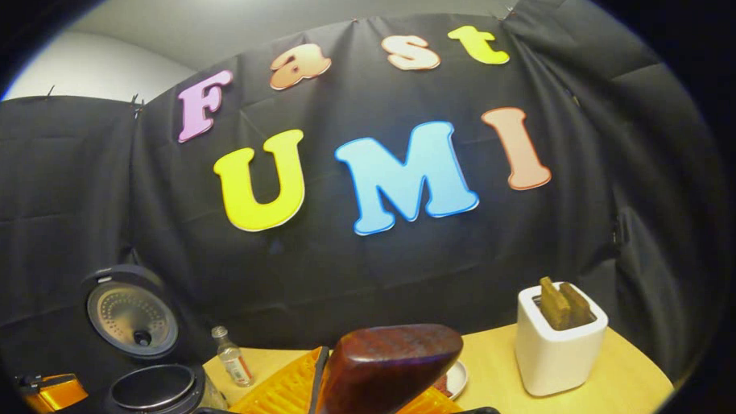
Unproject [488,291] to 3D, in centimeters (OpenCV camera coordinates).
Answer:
(36.0, 26.7, 65.4)

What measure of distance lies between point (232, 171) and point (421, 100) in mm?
642

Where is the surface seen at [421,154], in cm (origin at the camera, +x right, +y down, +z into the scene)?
(15.2, -17.2, 70.5)

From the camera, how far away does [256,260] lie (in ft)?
2.316

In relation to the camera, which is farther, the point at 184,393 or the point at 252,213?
the point at 252,213

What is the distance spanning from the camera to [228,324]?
0.693m

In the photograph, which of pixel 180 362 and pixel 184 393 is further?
pixel 180 362

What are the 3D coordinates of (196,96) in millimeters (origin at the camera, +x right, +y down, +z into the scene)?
(-668, -548, 783)

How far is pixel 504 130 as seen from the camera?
697 mm

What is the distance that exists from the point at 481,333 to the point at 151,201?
1.216 m

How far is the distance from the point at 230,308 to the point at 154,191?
1.921 feet

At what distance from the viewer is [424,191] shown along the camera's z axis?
2.282ft

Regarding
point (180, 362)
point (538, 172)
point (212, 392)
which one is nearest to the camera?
point (212, 392)

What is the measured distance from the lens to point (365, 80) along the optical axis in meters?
0.749

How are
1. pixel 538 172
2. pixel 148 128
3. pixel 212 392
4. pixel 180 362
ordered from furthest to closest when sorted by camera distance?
pixel 148 128
pixel 538 172
pixel 180 362
pixel 212 392

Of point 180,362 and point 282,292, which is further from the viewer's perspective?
point 282,292

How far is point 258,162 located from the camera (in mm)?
734

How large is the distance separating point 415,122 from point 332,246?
1.566 ft

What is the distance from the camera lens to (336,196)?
71.0 cm

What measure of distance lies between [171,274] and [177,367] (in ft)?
1.696

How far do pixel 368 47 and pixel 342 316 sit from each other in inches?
40.88

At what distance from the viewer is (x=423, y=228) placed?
0.685 m

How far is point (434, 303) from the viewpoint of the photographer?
662 mm
